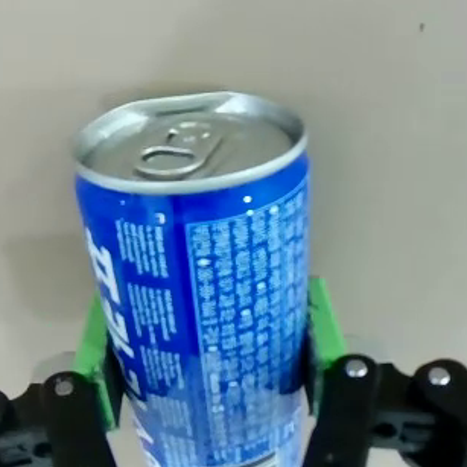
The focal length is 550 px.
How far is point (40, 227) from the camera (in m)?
0.157
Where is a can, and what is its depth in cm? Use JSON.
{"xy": [193, 183], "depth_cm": 10.8}
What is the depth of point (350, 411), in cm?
10.9
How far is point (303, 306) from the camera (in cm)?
13.6
